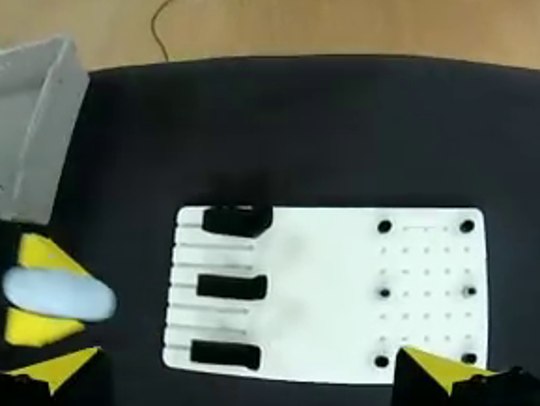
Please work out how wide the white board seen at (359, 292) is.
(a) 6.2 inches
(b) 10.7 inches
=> (a) 6.2 inches
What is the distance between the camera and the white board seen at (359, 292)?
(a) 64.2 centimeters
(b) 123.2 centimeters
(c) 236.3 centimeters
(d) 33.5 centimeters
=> (d) 33.5 centimeters
